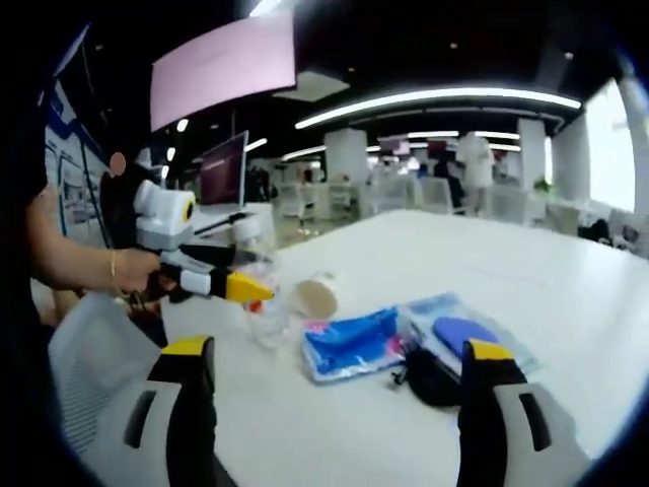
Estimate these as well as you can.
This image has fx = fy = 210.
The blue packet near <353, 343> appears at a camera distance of 0.253 meters.
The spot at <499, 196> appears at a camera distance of 1.707 meters.
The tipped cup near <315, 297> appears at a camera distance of 0.324 meters.
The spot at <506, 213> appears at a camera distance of 1.650 meters.
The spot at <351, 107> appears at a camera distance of 3.741 meters.
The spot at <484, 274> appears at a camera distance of 0.402 meters.
